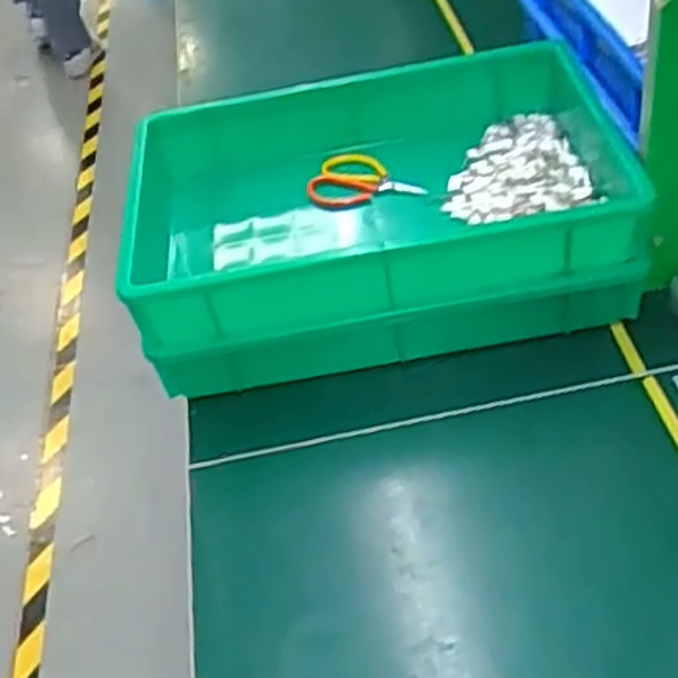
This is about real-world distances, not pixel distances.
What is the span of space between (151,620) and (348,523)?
1.155 metres

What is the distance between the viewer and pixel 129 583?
69.11 inches

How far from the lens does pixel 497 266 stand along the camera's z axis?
747mm

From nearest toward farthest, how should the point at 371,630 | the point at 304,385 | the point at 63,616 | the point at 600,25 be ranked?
the point at 371,630 → the point at 304,385 → the point at 600,25 → the point at 63,616

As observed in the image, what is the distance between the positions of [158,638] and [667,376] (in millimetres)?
1245

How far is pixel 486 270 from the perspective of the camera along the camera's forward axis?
29.48 inches

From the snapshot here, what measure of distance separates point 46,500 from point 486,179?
1.248 m

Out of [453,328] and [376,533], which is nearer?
[376,533]

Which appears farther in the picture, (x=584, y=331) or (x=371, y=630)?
(x=584, y=331)

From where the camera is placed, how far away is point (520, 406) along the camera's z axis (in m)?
0.785

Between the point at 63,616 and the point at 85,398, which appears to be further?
the point at 85,398

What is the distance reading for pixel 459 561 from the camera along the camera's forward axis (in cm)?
68.5

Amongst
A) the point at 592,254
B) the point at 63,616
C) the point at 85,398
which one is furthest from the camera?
the point at 85,398

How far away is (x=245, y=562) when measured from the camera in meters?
0.682

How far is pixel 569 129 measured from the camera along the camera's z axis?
2.977 feet

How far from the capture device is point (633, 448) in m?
0.730

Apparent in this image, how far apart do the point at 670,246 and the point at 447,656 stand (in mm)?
414

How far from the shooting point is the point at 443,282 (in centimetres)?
75.4

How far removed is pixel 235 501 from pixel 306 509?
0.193 feet

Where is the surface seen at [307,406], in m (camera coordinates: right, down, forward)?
(-0.027, 0.059, 0.812)

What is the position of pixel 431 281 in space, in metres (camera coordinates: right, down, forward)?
(0.075, -0.047, 0.752)

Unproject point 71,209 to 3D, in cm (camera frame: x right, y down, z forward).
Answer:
(-73.5, -35.7, 254.2)

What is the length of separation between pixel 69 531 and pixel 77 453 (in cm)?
17.0
